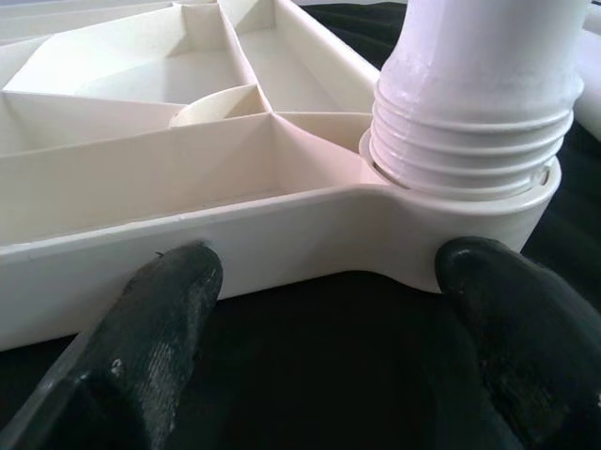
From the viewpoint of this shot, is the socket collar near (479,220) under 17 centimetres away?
Yes.

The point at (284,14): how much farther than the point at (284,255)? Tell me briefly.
by 18.9 centimetres

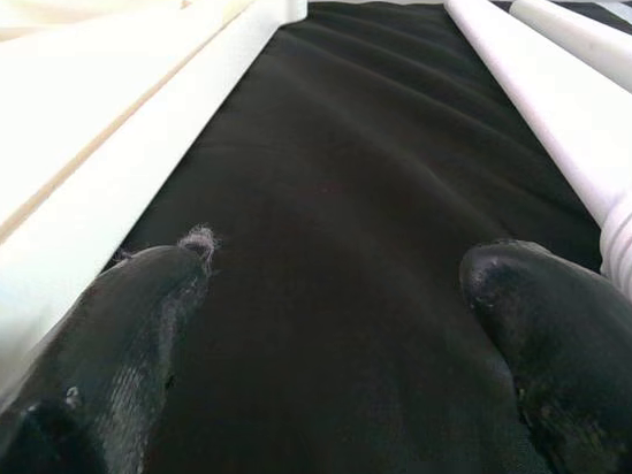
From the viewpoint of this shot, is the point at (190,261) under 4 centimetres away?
No.

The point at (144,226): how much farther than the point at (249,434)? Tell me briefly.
by 6.2 centimetres

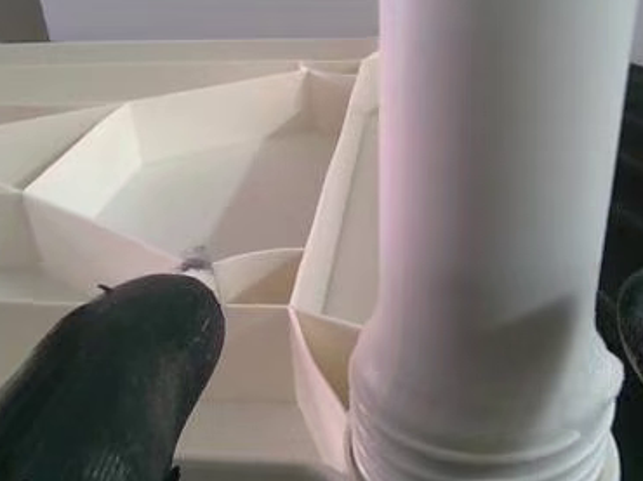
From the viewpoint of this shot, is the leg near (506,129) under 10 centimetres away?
Yes.

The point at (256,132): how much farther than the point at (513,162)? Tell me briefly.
by 30.1 centimetres

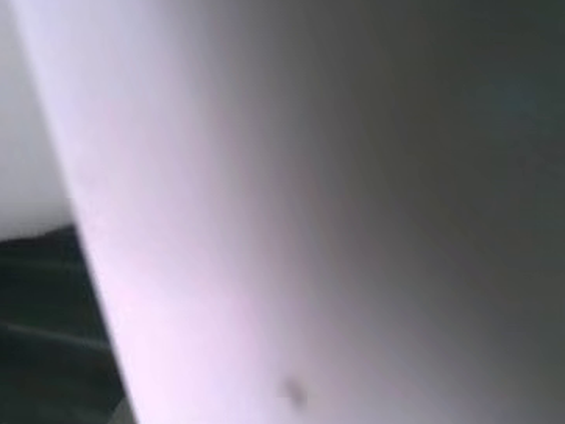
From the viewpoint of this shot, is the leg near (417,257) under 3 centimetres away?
No.

